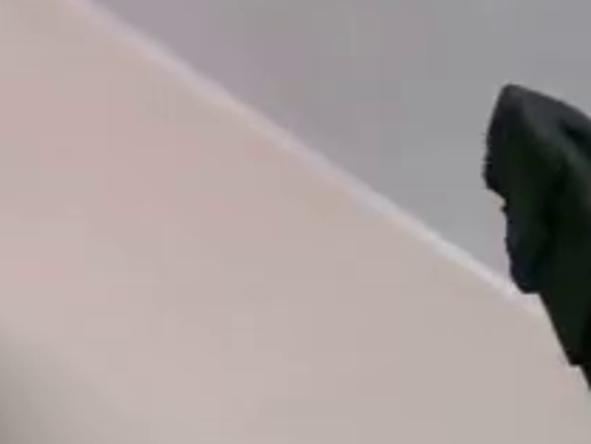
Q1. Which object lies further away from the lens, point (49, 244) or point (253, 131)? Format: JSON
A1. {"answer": "point (253, 131)"}

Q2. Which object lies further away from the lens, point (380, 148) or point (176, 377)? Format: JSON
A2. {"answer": "point (380, 148)"}

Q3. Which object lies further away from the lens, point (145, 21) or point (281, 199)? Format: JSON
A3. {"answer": "point (145, 21)"}

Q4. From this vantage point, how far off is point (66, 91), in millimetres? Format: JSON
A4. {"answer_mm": 657}

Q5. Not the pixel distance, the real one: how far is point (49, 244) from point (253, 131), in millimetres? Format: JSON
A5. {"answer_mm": 200}

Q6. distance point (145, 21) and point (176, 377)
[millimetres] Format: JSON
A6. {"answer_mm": 388}

